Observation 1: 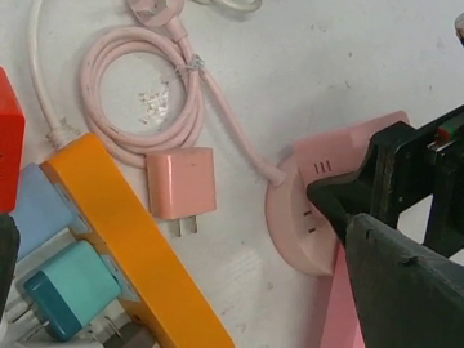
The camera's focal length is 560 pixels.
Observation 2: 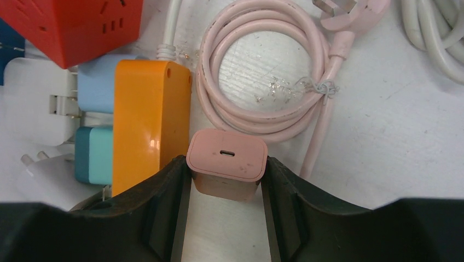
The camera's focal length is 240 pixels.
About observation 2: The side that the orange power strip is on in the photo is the left.
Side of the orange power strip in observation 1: left.
